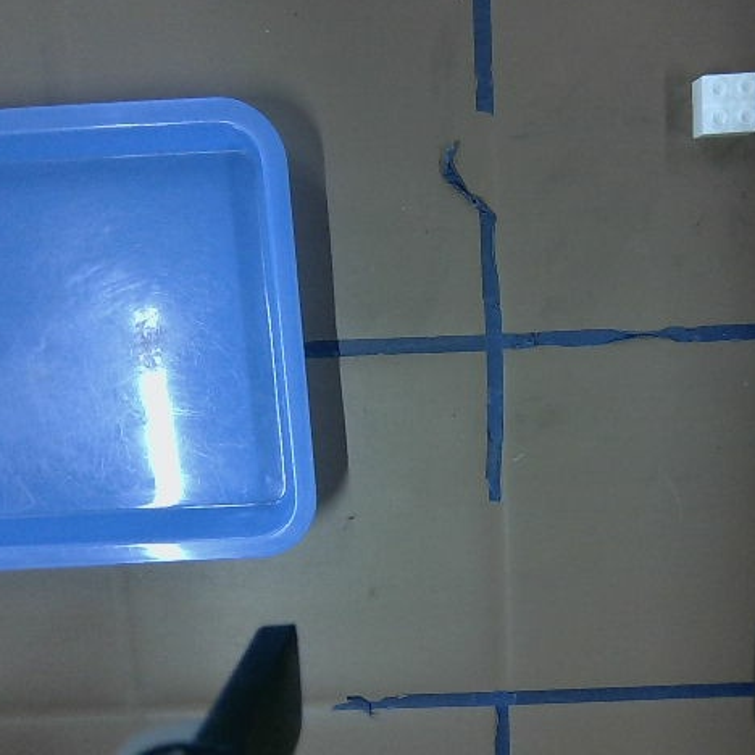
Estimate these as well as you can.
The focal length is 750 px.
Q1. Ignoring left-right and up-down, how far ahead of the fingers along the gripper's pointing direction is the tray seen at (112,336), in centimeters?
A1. 30.4 centimeters

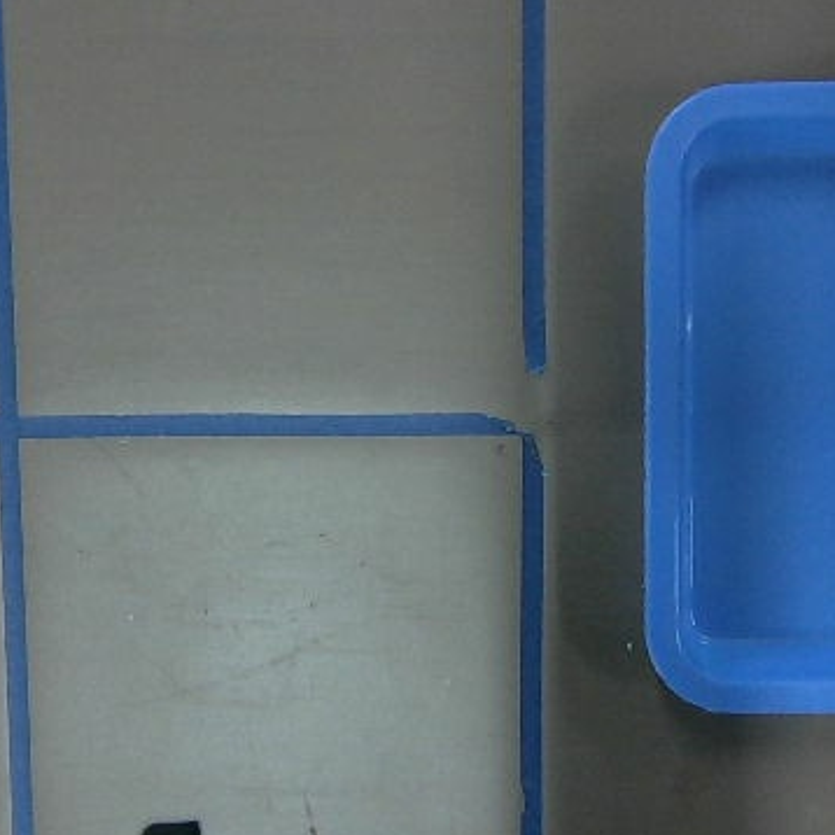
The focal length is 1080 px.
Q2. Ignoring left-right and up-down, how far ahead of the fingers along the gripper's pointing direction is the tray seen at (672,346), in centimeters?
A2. 30.5 centimeters

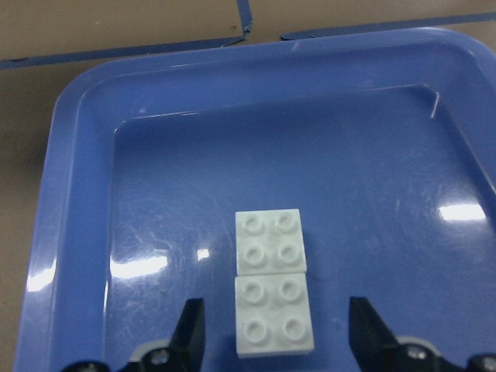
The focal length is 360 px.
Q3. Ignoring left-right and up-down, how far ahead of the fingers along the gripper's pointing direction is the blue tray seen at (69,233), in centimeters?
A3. 1.2 centimeters

